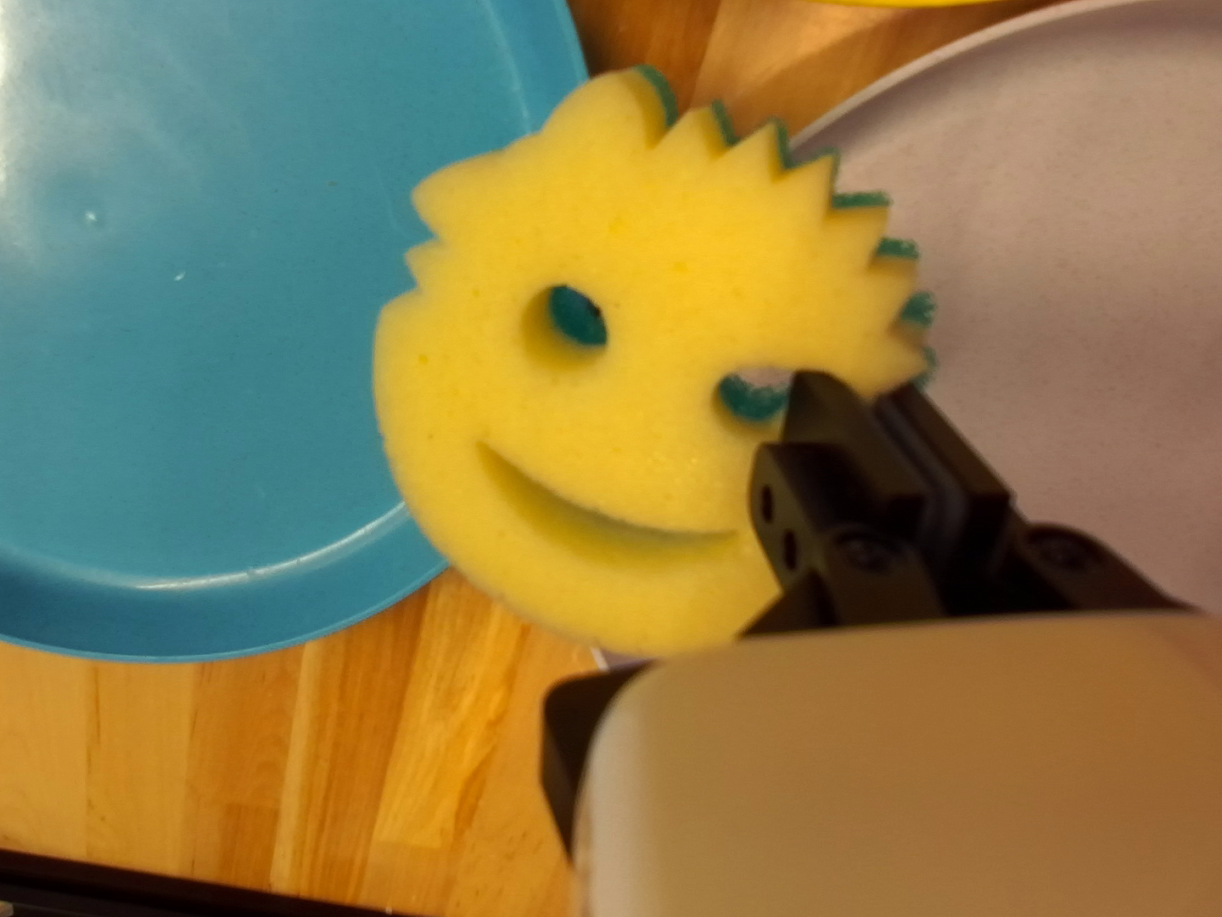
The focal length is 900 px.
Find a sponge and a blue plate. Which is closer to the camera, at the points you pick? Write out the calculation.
Sponge: at (653, 266), depth ≈ 14.6 cm
Blue plate: at (47, 221), depth ≈ 22.6 cm
Comparison: 14.6 < 22.6
Closer: sponge
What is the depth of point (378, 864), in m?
0.345
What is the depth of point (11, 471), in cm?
26.1
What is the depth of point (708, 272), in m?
0.144
